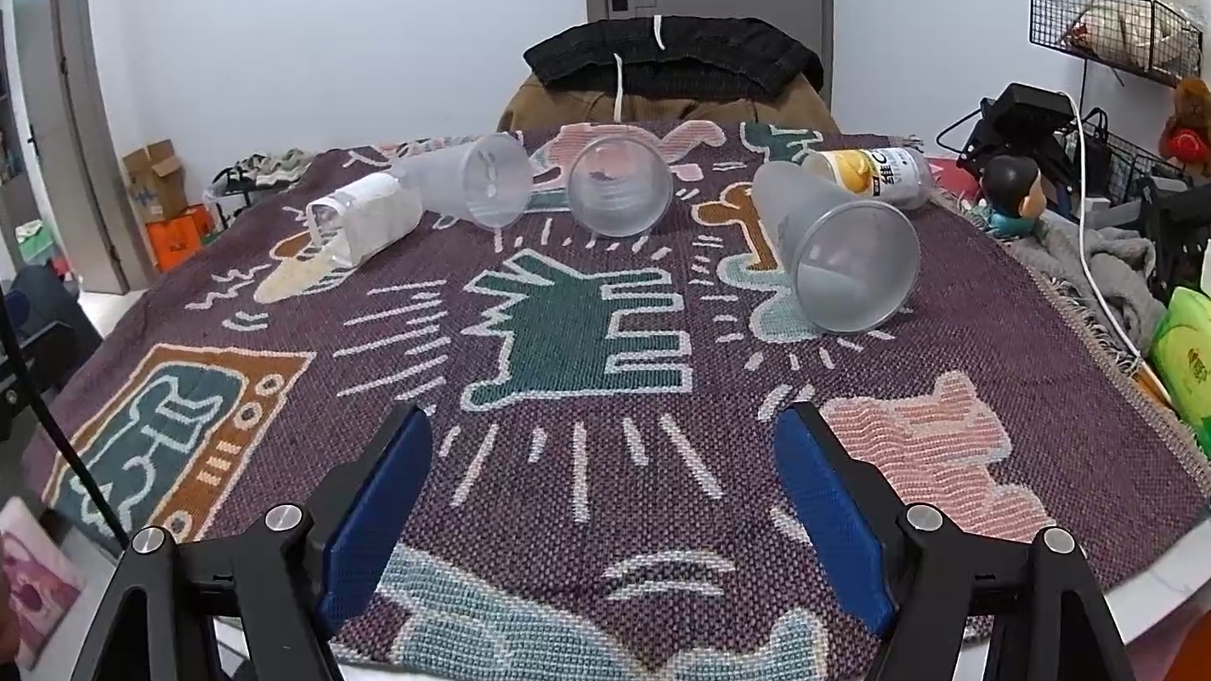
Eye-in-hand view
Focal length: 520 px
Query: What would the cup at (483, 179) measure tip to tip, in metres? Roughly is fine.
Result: 0.11
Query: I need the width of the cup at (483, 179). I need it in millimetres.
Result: 73
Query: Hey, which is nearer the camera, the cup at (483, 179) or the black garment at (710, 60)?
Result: cup
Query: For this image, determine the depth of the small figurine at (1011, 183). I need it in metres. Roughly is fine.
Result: 0.36
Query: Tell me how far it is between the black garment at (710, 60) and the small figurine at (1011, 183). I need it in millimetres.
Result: 528
